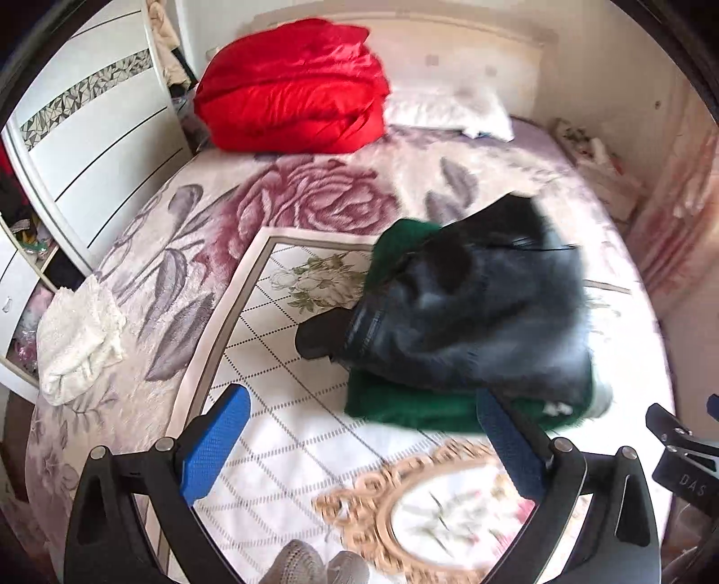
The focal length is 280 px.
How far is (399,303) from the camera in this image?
27.4 centimetres

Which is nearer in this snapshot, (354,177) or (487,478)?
(487,478)

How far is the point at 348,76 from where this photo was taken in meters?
0.521

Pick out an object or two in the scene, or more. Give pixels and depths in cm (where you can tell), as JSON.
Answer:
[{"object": "red quilt", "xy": [292, 85], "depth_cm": 53.0}, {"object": "folded green garment", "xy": [405, 409], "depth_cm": 28.1}, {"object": "folded black leather jacket", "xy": [472, 314], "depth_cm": 26.8}, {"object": "white pillow", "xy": [450, 112], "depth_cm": 79.3}, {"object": "patterned bed cover", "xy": [279, 404], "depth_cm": 33.6}, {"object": "white wardrobe", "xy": [90, 125]}]

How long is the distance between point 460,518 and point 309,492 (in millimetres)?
186

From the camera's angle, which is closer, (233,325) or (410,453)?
(410,453)

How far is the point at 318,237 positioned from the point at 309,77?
456mm

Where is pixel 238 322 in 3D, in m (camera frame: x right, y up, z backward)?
(-0.193, -0.031, -0.409)

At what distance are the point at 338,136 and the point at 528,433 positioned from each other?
74.8 centimetres

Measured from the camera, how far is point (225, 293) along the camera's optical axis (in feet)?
1.452

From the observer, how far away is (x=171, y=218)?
0.581m

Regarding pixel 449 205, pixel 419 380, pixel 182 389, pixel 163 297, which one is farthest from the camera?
pixel 449 205

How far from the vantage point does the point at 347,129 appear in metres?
0.616

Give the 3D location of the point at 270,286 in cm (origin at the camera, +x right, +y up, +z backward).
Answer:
(-15.2, 2.9, -45.0)

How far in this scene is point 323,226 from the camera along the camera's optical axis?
532mm

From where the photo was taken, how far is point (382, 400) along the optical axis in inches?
11.29

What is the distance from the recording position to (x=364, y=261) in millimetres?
475

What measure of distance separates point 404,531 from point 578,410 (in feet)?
0.892
